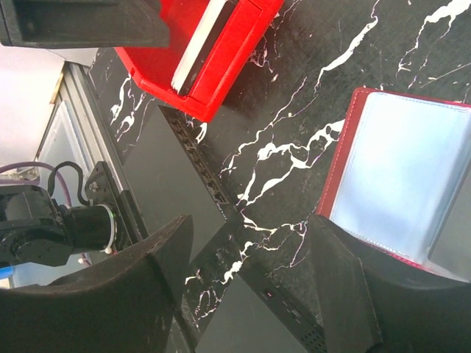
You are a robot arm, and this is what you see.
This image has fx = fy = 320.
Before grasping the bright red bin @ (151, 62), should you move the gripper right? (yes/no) No.
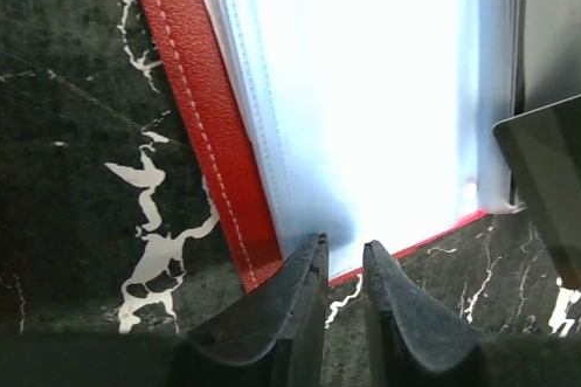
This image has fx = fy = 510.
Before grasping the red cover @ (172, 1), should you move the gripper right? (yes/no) No.
